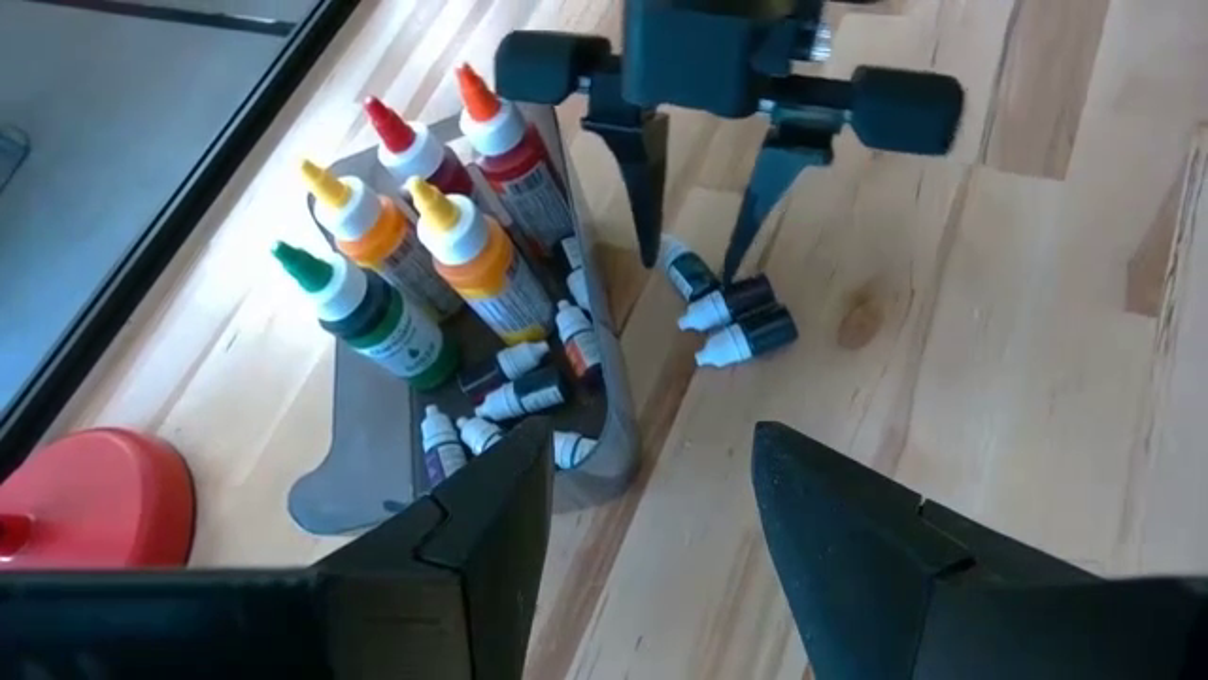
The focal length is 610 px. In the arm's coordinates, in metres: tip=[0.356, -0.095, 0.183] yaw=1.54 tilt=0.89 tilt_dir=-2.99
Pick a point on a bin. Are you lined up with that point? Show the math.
Bin: at (359, 454)
Where the gripper would land if lowered straight down: (725, 590)
Offset right in the image ≈ -0.190 m
Offset up in the image ≈ 0.078 m
Image right, in the arm's axes = (cos(yaw), sin(yaw)) = (cos(1.54), sin(1.54)) = (0.031, 1.000)
Image up, in the arm's axes = (-sin(yaw), cos(yaw)) = (-1.000, 0.031)
Move = offset right × image right + offset up × image up = -0.190 × (0.031, 1.000) + 0.078 × (-1.000, 0.031) = (-0.084, -0.188) m
New position = tip + move = (0.356, -0.095) + (-0.084, -0.188) = (0.272, -0.283) m
Distance to move = √((-0.084)² + (-0.188)²) = 0.206 m
Lined up (within 0.02 m)? 0.206 ≥ 0.02, so no
